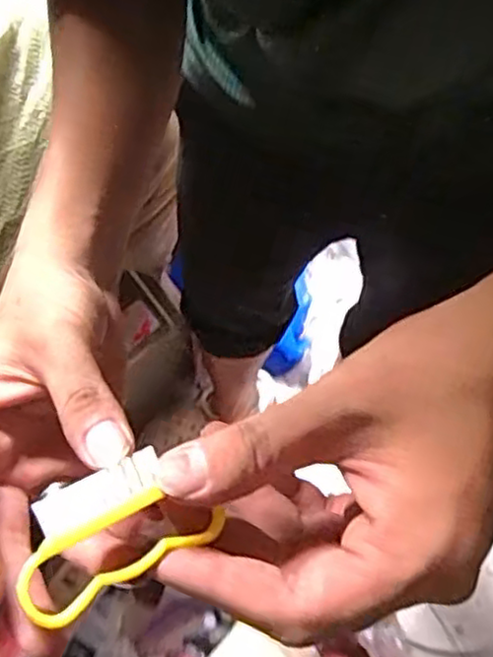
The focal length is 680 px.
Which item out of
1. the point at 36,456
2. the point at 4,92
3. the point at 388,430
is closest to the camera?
the point at 388,430

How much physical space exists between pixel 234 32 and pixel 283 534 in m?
0.394

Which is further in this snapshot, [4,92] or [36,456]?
[4,92]

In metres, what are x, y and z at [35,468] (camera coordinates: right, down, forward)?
(-0.086, 0.056, 0.272)

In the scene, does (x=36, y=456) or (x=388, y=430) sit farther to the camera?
(x=36, y=456)

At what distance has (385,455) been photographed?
21.8cm

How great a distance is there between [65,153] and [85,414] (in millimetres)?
161

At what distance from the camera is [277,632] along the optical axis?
206mm

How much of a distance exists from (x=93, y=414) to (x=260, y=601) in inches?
3.20

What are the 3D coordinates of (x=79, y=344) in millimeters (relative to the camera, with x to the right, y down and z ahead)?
(-63, 6, 252)

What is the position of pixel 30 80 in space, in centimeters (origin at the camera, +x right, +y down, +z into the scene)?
(-19.0, -21.8, 57.0)

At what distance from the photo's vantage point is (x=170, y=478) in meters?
0.218

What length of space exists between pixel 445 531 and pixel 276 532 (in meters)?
0.064

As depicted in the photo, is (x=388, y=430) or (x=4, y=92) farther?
(x=4, y=92)

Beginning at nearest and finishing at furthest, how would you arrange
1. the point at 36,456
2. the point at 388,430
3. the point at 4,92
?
the point at 388,430 < the point at 36,456 < the point at 4,92

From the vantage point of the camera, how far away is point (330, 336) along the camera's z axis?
1.411 m

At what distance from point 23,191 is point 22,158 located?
3.0 centimetres

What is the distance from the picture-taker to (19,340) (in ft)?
0.866

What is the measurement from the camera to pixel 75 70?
357 millimetres

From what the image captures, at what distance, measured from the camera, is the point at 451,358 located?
22.2 cm

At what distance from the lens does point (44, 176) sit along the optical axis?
335mm

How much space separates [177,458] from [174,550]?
2.9 centimetres

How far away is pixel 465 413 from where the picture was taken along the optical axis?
0.215m
